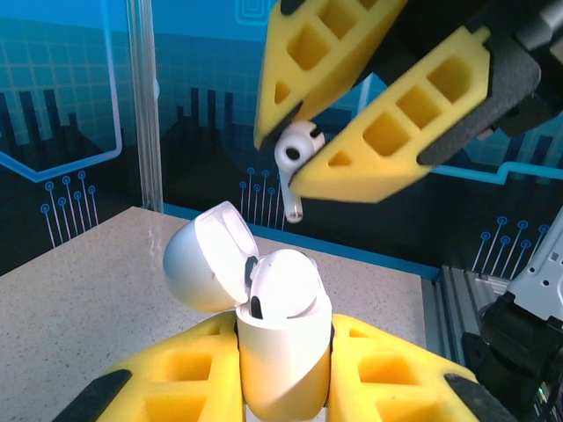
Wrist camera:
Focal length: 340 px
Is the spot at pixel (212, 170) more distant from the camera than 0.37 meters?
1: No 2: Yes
2: Yes
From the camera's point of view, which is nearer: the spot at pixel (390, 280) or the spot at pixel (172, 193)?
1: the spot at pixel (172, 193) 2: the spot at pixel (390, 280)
2: the spot at pixel (390, 280)
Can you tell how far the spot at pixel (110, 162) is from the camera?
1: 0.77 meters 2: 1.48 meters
1: 0.77 meters
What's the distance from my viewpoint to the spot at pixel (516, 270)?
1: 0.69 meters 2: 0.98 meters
1: 0.69 meters
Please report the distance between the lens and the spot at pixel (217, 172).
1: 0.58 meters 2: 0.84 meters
2: 0.84 meters
